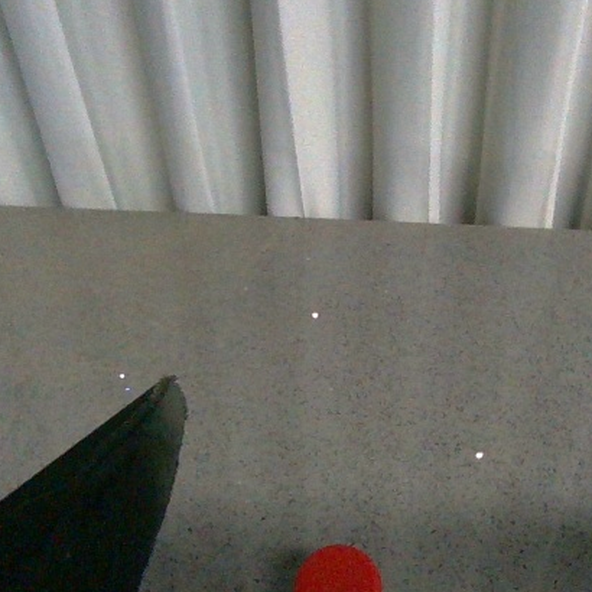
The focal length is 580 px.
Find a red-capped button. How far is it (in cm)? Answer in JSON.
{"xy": [337, 584], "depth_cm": 24.8}
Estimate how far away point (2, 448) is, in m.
0.392
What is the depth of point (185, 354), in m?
0.480
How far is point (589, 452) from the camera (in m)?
0.393
